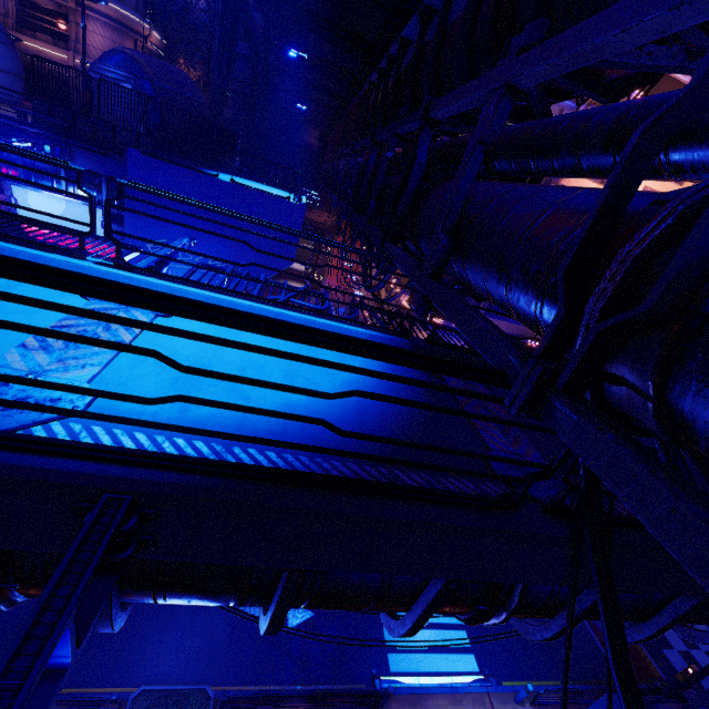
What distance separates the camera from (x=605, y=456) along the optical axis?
1.70 m

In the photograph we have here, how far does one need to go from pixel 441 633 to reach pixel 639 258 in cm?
1791

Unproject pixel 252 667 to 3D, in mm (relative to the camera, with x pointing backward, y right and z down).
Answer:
(-11992, -3466, 10587)

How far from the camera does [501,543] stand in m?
3.00

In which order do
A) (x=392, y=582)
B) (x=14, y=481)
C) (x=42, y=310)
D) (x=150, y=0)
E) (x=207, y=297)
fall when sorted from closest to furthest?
(x=14, y=481) → (x=392, y=582) → (x=42, y=310) → (x=207, y=297) → (x=150, y=0)

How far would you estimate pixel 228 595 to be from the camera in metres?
3.40

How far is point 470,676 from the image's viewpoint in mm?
13680

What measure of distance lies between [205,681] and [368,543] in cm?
1331

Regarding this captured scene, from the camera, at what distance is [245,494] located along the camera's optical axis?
2.50m

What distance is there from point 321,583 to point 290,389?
2.34 metres

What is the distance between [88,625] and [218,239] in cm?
1625

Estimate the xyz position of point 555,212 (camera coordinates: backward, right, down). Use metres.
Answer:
(-2.91, 1.65, -1.17)

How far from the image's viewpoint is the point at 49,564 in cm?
295

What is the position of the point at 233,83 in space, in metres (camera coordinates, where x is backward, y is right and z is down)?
(-35.00, -11.98, -26.74)

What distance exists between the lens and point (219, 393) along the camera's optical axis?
3.65 m

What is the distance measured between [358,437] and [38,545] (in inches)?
89.2

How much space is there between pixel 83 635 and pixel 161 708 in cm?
1201

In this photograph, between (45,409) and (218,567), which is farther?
(218,567)

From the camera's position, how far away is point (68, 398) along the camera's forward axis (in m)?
2.95

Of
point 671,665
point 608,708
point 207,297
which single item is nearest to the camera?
point 608,708

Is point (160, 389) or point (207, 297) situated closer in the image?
point (160, 389)

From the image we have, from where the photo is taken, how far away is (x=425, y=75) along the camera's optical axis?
6605mm

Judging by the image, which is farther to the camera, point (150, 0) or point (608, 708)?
point (150, 0)
